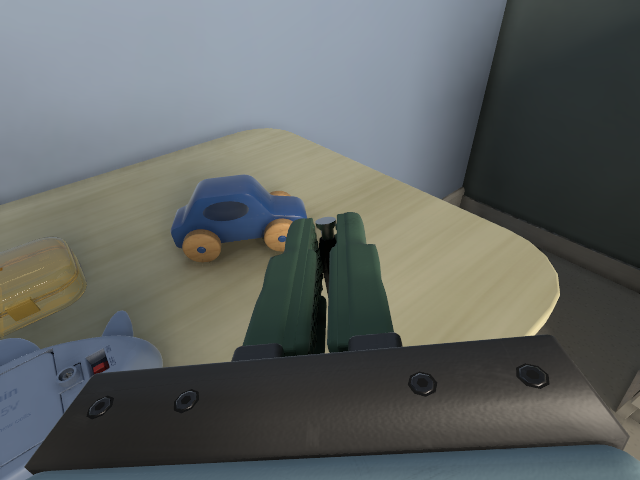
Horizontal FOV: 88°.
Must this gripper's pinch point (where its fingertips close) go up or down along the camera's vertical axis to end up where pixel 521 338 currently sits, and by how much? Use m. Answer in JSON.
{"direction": "down", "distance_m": 0.017}

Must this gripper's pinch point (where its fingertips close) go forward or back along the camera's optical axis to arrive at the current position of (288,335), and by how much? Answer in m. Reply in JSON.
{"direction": "back", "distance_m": 0.067}

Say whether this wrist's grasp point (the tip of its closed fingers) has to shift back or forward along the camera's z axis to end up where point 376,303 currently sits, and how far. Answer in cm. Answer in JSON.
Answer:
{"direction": "back", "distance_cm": 6.3}

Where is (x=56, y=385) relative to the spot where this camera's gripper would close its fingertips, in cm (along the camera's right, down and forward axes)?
(-13.2, 6.9, 0.8)

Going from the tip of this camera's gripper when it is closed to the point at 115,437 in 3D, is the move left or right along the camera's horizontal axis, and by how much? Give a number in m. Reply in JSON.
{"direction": "left", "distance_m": 0.040}

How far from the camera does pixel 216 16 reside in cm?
48.5

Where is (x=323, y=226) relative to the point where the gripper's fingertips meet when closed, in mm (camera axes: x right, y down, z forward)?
(-3, -7, -9)

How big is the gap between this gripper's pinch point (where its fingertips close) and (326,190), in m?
0.255

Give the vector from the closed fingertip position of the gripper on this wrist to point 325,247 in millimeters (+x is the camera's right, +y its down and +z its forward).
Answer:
(-2, 2, -5)

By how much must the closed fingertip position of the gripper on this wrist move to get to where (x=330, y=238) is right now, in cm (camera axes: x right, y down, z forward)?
(0.0, -0.2, -0.5)

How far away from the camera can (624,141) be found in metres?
0.835

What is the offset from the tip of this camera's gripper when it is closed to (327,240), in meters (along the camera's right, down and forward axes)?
(-0.001, -0.001, -0.006)

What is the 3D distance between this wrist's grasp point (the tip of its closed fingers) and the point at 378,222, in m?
0.200

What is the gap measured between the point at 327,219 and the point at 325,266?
22mm

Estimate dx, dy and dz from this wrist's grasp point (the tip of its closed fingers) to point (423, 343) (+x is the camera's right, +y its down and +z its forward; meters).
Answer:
(0.067, 0.071, 0.078)

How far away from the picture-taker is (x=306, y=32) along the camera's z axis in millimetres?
584

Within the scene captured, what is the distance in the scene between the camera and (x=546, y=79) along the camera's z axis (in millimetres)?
907

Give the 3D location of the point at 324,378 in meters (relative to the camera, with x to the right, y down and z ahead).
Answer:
(0.001, 0.026, 0.062)
